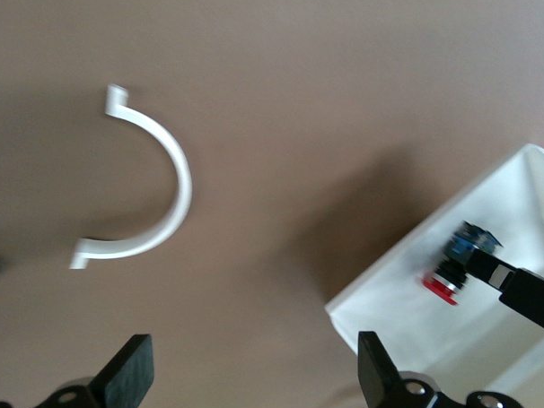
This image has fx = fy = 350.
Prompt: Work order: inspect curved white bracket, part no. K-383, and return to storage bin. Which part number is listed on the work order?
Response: K-383

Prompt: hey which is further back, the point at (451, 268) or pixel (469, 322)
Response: Pixel (469, 322).

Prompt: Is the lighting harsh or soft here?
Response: Fairly soft, with blurry shadows

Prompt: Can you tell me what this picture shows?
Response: A white curved piece lies on a plain brownish surface near a white box holding a black, blue and red item, with dark gripper fingers at the bottom edge.

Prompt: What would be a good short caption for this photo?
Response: Robot gripper above a tabletop

